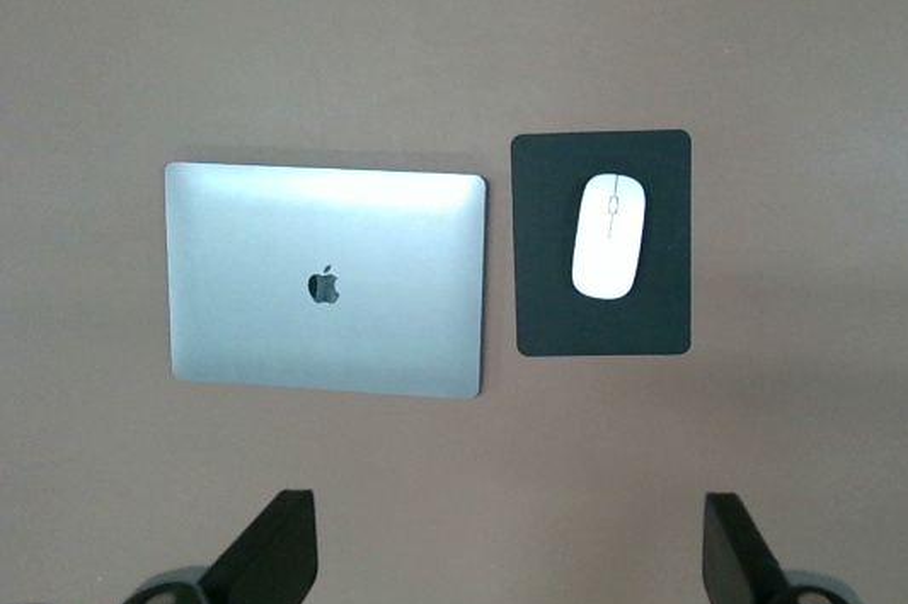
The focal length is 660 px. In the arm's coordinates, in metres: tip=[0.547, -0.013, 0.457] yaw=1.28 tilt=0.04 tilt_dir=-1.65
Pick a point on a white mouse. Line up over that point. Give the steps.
White mouse: pixel (610, 210)
Spot straight below the gripper: (561, 296)
Gap right in the picture ~ 0.045 m
Gap up in the picture ~ 0.079 m
Picture right, in the arm's axes = (cos(yaw), sin(yaw)) = (cos(1.28), sin(1.28)) = (0.287, 0.958)
Picture up, in the arm's axes = (-sin(yaw), cos(yaw)) = (-0.958, 0.287)
Move = gap right * picture right + gap up * picture up = 0.045 * (0.287, 0.958) + 0.079 * (-0.958, 0.287) = (-0.063, 0.066) m
Goal = tip + move = (0.547, -0.013) + (-0.063, 0.066) = (0.484, 0.053) m
Distance to move = sqrt((-0.063)**2 + 0.066**2) = 0.091 m
Already lined up (within 0.02 m)? 0.091 >= 0.02, so no
